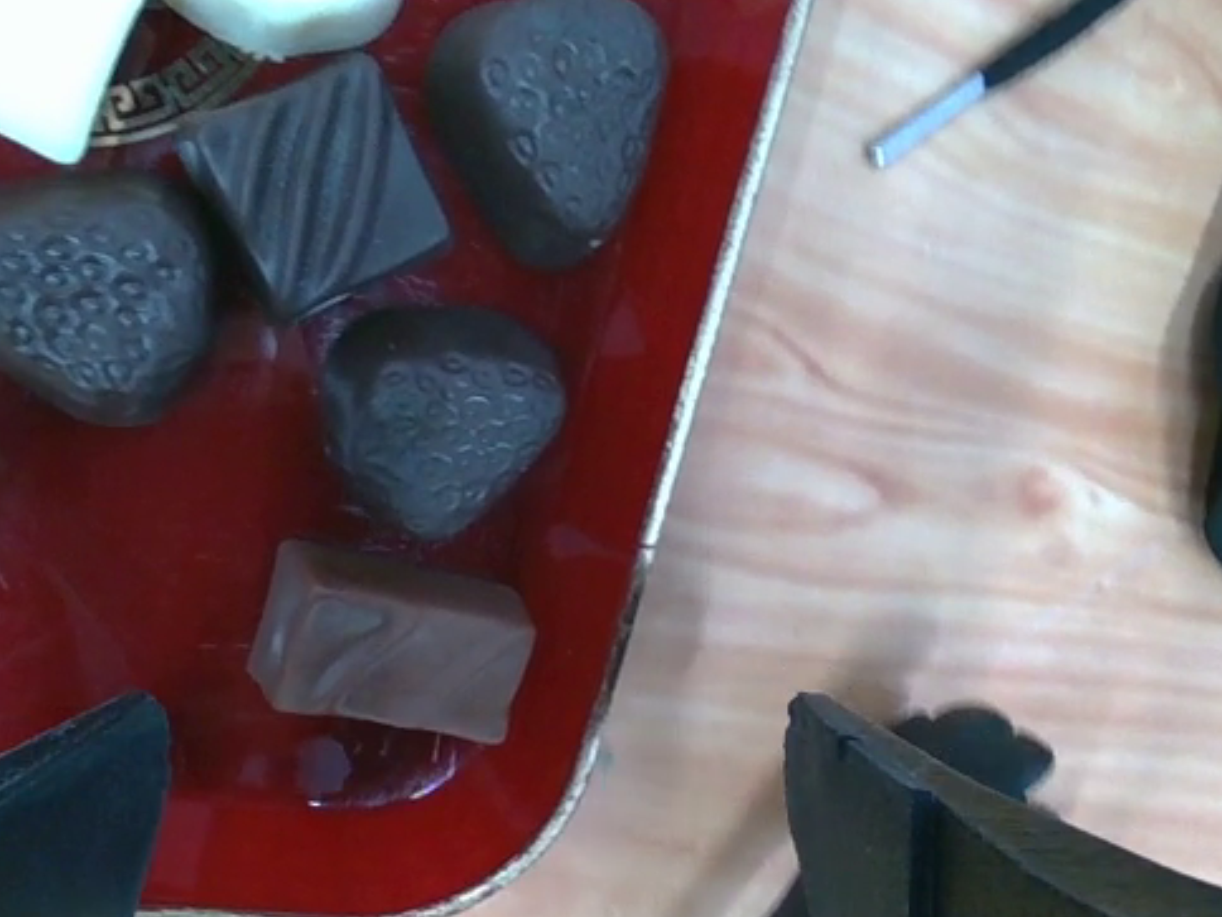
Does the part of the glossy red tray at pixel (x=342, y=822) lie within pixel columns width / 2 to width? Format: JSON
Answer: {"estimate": "no"}
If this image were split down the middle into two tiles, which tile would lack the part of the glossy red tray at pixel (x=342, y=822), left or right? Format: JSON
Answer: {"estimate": "right"}
